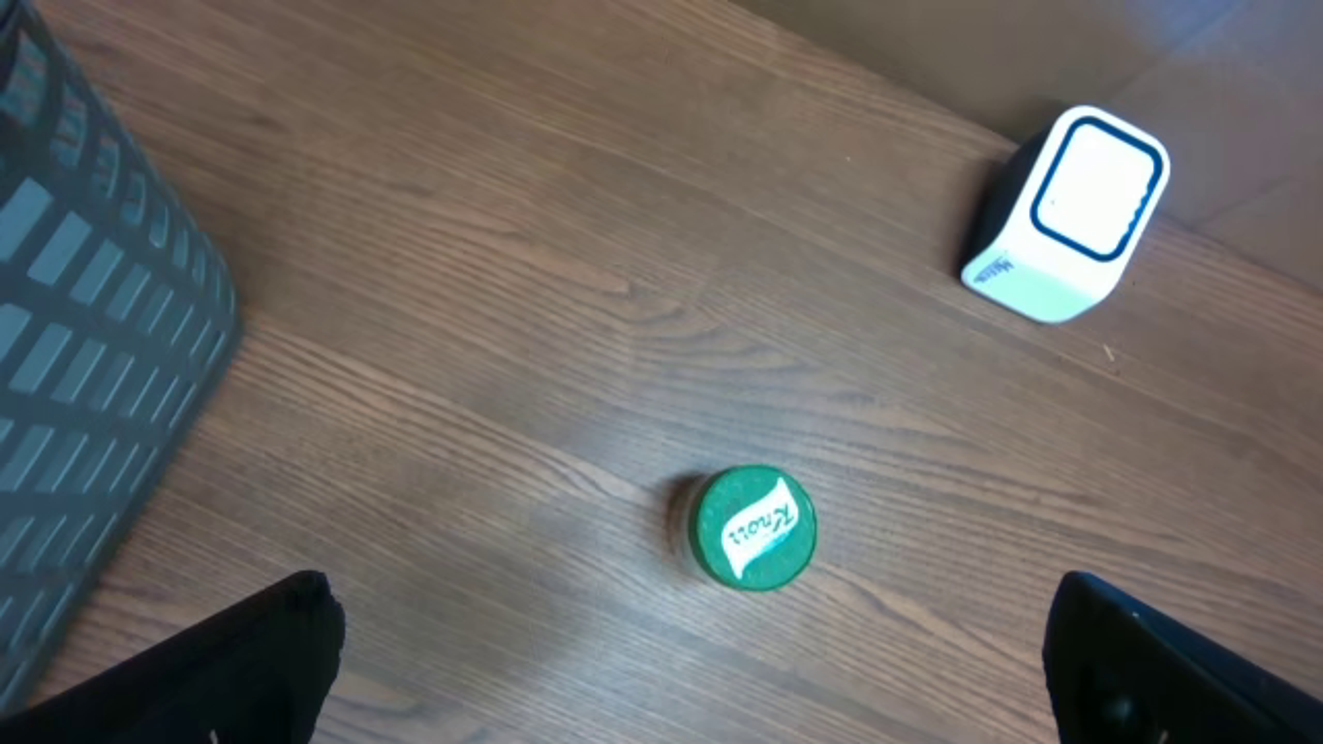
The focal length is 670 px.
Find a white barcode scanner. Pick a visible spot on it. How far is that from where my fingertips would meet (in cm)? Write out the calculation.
Where the fingertips would meet: at (656, 611), depth ≈ 9.5 cm
White barcode scanner: at (1082, 184), depth ≈ 44.9 cm
Forward = object depth - fingertip depth = 44.9 - 9.5 = 35.4 cm
Right of the fingertips ≈ 28.3 cm
Down from the fingertips ≈ -16.1 cm
Total distance = √(forward² + right² + down²) = √(35.4² + 28.3² + (-16.1)²) = 48.1 cm
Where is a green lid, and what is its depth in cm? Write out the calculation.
Location: (751, 519)
Opposite edges: (689, 528), (815, 528)
Size in the image = 815 - 689 = 126 px
Physical size ≈ 6.7 cm
Depth = focal length × physical size / size in the image = 670 × 6.7 / 126 = 35.6 cm
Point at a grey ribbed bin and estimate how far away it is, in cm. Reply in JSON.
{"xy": [116, 288], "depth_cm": 25.8}
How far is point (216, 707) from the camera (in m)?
0.069
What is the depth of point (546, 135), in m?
0.471
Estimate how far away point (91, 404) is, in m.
0.274
